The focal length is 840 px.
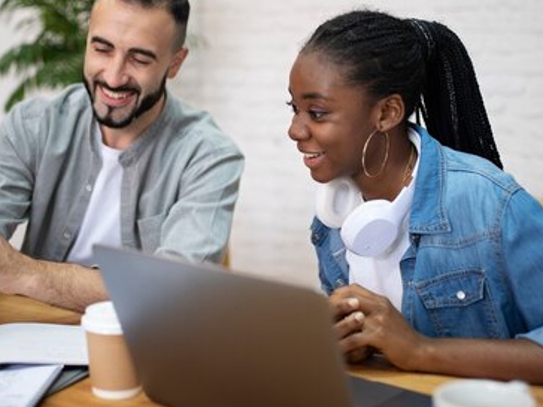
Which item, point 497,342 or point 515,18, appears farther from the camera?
point 515,18

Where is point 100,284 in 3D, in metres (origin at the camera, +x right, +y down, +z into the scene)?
(-0.31, 0.15, 1.53)

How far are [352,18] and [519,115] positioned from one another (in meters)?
2.00

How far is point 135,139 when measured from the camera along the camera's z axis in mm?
1939

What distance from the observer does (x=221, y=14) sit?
381 centimetres

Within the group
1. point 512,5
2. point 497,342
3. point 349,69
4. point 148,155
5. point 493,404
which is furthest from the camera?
point 512,5

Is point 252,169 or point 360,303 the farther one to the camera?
point 252,169

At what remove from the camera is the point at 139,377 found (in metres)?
1.08

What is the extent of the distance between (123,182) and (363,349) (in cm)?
88

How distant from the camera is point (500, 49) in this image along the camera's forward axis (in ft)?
10.9

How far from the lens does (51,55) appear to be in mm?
3430

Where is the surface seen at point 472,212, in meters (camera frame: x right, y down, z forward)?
(0.33, 0.01, 1.39)

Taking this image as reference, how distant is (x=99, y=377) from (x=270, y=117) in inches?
109

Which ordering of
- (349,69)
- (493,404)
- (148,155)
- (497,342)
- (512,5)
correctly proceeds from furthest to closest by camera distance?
(512,5) > (148,155) > (349,69) > (497,342) > (493,404)

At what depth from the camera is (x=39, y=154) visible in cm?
192

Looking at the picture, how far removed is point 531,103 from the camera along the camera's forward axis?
10.8 feet

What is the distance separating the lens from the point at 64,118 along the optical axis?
6.41 ft

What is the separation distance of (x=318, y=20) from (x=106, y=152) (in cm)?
192

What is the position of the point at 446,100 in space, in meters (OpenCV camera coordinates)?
(0.33, -0.19, 1.56)

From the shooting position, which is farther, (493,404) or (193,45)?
(193,45)

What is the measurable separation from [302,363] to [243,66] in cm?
306

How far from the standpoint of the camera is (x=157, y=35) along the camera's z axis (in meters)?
1.86

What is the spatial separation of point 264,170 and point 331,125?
237 cm
